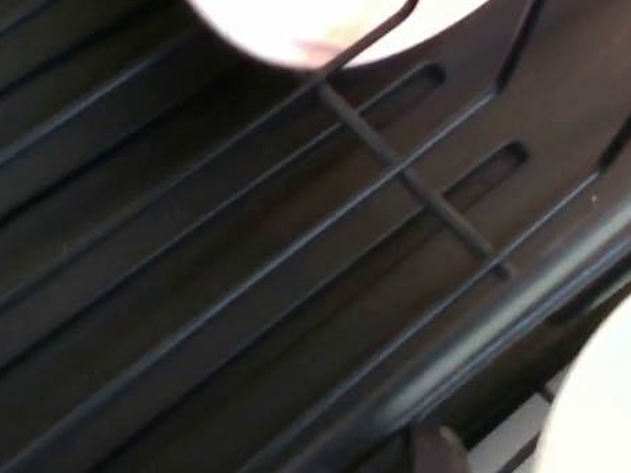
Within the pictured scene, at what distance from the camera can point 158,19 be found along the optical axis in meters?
0.267

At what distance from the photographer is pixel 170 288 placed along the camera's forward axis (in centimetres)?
22.2

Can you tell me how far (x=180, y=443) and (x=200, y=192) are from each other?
0.239 feet

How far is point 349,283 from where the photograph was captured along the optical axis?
0.224m

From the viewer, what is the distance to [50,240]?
0.227 metres

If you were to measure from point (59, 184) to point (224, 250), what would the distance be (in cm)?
5.2

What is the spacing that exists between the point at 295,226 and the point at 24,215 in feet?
0.247

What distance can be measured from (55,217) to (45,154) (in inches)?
0.85

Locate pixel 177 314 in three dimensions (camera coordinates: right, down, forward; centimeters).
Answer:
(-3.6, 2.1, 21.9)

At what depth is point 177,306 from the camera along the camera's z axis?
22.0 centimetres

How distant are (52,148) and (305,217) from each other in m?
0.076

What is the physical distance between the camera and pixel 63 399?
0.206m

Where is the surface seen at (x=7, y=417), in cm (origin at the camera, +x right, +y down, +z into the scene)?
(-7.6, 4.5, 20.3)

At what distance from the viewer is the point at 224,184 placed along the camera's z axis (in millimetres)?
239

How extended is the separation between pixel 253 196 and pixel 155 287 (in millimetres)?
39

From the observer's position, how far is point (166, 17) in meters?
0.267

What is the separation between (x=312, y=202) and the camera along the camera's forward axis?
0.779 ft

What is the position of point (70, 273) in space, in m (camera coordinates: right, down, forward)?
(-0.066, 0.010, 0.223)
